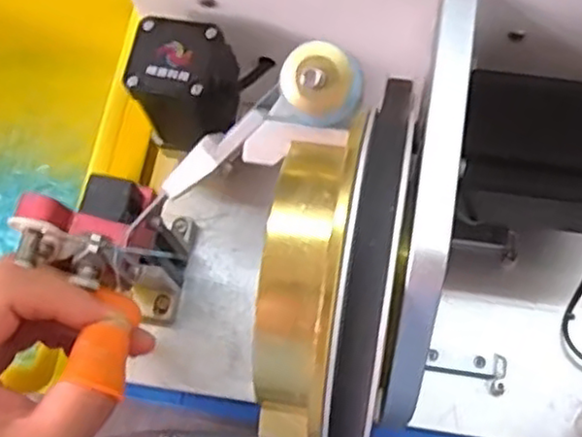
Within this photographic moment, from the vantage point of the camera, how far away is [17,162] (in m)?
0.437

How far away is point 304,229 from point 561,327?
8.53 inches

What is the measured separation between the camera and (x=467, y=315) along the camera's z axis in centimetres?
36.2

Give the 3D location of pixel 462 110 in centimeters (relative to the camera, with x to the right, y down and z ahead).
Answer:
(5.0, -3.1, 19.5)

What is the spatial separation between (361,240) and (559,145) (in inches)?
5.65

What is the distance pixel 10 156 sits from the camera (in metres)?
0.440

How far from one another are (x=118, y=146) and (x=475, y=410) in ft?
0.770

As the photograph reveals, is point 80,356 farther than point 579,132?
No

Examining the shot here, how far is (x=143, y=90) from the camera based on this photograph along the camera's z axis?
33.3 centimetres

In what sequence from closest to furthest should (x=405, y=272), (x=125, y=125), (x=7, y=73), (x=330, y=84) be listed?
1. (x=405, y=272)
2. (x=330, y=84)
3. (x=125, y=125)
4. (x=7, y=73)

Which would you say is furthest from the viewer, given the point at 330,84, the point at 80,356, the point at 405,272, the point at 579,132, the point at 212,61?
the point at 212,61

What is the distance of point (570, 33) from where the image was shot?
1.037ft

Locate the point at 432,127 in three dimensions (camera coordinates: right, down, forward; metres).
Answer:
(0.041, -0.026, 0.194)

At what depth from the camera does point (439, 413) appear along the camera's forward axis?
13.53 inches

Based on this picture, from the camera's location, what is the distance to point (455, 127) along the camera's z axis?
19.3 cm

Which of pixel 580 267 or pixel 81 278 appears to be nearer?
pixel 81 278

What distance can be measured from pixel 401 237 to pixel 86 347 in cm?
13.5

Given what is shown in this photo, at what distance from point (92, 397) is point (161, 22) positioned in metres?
0.187

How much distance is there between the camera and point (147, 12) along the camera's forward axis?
0.348m

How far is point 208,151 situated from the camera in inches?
9.34

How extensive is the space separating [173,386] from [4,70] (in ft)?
0.820

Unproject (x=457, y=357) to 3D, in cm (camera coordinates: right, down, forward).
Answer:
(8.9, 7.4, 34.9)

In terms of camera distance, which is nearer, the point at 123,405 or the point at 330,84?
the point at 330,84
